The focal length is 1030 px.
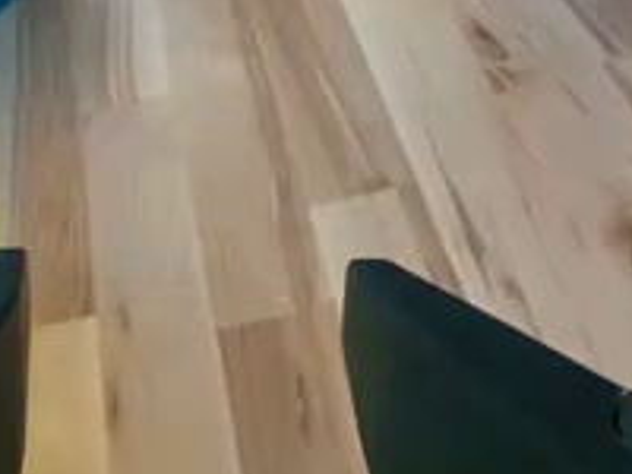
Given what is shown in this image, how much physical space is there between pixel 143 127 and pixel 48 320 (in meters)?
0.11

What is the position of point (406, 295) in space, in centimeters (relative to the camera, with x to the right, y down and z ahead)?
(0.8, 0.5, 9.9)

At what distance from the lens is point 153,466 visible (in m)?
0.35

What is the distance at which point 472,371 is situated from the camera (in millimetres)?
84

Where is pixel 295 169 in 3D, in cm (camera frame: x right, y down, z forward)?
(-1.0, -2.9, 43.6)

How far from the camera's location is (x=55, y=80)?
0.49 metres

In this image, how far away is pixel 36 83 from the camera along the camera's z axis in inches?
19.48

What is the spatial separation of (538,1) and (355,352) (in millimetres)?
412

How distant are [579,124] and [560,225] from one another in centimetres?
5.5

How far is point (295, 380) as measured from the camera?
36.8 centimetres

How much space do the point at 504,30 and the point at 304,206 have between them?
0.433ft

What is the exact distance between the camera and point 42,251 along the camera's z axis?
0.42 m

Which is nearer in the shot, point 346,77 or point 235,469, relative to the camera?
point 235,469

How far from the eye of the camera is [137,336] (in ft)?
1.27

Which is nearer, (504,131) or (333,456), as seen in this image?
(333,456)

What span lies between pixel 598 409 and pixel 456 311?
20 mm

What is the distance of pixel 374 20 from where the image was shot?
1.618 ft

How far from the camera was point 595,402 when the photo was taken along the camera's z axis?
80 millimetres

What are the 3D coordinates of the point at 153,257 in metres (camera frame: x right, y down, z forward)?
(-0.066, 0.008, 0.412)

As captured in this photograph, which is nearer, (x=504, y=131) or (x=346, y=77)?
(x=504, y=131)

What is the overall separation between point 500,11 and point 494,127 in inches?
3.03

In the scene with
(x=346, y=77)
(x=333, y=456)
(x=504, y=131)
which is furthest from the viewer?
(x=346, y=77)

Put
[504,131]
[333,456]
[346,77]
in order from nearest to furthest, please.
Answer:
1. [333,456]
2. [504,131]
3. [346,77]
